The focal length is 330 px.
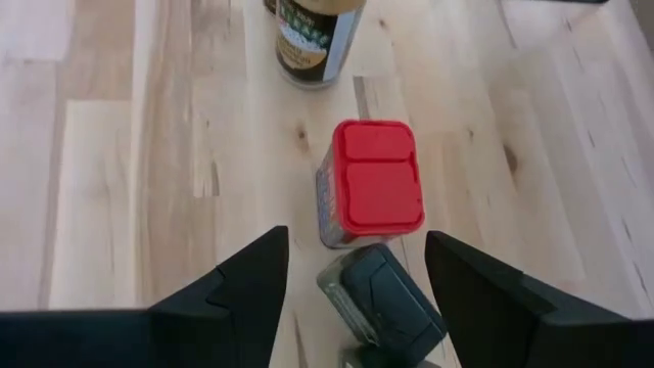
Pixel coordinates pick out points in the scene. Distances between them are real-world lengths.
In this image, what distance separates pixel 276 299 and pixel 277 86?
223 millimetres

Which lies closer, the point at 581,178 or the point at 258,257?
the point at 258,257

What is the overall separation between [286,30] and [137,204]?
6.30 inches

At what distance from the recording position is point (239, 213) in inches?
9.56

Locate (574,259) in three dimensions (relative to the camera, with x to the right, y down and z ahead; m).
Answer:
(0.210, 0.062, 0.281)

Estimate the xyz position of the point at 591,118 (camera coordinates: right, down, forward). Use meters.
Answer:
(0.263, -0.069, 0.329)

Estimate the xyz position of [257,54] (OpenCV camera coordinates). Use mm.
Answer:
(-62, -113, 282)

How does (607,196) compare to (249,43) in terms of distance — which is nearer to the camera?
(249,43)

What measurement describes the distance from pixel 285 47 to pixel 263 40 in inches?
2.33

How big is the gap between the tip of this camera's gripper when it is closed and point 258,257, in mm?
40

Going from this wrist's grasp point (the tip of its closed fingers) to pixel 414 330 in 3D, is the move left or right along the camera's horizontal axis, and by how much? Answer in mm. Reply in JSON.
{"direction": "right", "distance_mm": 31}

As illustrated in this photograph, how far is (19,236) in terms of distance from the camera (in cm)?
21.4

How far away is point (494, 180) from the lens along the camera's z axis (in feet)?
0.95

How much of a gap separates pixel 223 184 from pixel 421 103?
18.5cm

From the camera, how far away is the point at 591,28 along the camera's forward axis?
367 millimetres

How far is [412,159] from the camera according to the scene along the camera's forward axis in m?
0.19

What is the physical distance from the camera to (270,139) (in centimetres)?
26.3

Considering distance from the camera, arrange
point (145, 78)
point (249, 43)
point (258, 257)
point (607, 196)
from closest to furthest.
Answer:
point (258, 257)
point (145, 78)
point (249, 43)
point (607, 196)

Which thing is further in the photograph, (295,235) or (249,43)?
(249,43)

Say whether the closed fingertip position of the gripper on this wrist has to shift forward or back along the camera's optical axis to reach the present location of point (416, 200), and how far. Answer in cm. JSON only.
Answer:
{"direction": "forward", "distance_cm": 7.2}

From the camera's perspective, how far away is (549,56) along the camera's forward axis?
0.34 m

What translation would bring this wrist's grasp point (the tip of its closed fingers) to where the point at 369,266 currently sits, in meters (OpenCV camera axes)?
(0.010, 0.021, 0.057)

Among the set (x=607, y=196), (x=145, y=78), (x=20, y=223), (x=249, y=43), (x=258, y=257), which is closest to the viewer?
(x=258, y=257)

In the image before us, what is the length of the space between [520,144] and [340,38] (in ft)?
0.65

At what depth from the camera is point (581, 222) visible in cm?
29.2

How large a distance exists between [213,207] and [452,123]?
21.6 cm

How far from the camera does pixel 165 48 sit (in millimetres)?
269
